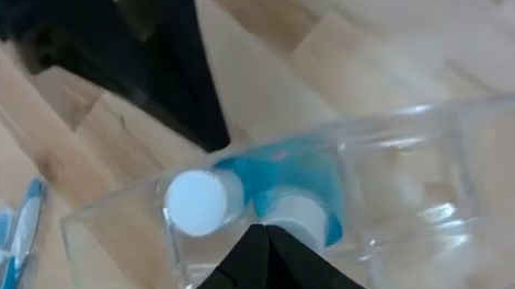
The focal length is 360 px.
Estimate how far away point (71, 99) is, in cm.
25.3
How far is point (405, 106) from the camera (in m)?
0.183
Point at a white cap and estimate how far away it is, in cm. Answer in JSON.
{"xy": [204, 199], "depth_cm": 11.6}
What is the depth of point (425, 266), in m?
0.185
